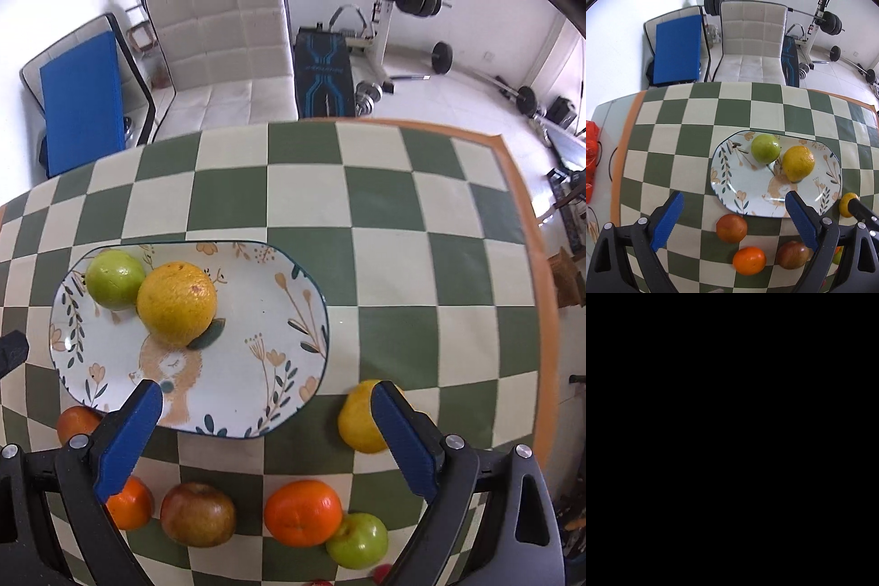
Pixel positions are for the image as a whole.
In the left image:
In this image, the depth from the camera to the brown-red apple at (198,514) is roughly 15.1 cm.
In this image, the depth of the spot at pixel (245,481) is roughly 20.3 cm.
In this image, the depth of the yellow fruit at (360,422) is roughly 17.4 cm.
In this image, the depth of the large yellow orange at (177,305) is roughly 17.7 cm.
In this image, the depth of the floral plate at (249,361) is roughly 22.0 cm.
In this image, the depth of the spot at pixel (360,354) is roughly 22.8 cm.
